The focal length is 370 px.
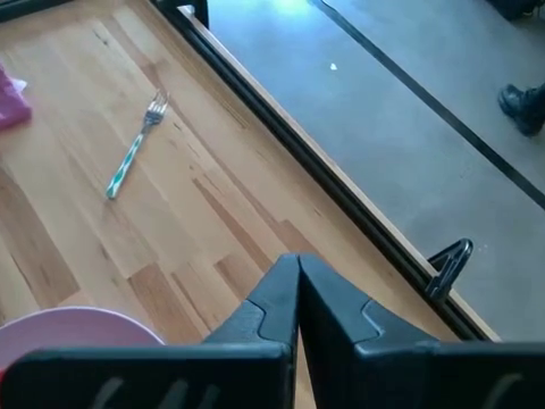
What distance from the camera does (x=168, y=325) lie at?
0.409m

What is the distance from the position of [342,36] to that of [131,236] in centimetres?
185.4

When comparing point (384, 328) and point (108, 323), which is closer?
point (384, 328)

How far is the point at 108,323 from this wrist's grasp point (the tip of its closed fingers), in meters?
0.352

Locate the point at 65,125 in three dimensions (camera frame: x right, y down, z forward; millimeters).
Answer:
(-291, -111, 509)

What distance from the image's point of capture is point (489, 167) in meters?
1.650

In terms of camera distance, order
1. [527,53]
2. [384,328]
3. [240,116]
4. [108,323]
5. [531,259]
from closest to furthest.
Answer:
1. [384,328]
2. [108,323]
3. [240,116]
4. [531,259]
5. [527,53]

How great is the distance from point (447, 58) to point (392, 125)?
0.635 metres

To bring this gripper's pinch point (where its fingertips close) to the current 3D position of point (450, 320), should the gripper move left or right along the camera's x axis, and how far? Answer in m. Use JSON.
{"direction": "right", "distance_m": 0.213}

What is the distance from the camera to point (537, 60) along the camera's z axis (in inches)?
81.32

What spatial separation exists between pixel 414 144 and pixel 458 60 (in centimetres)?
68.7

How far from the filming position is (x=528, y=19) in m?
2.239

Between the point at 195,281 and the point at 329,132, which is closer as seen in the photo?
the point at 195,281

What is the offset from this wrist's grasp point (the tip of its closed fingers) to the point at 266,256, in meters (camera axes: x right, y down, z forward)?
(-0.016, 0.046, 0.357)

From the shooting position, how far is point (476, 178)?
1.612 metres

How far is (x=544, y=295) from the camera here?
1395mm

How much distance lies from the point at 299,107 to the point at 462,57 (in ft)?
3.334

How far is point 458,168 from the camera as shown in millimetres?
1623

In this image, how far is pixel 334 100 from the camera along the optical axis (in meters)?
1.724

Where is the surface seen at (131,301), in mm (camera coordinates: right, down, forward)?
(-161, 110, 414)

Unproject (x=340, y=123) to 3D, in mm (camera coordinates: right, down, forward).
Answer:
(300, -362, 1659)

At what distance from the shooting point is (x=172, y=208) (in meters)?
0.476

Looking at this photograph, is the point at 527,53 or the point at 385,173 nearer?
the point at 385,173

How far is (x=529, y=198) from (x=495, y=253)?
0.358 m

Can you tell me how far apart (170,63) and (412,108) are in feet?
4.753

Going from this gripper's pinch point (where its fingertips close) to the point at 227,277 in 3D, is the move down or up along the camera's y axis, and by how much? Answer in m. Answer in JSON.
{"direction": "down", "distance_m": 0.069}

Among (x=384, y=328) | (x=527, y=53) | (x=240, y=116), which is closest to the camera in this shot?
(x=384, y=328)
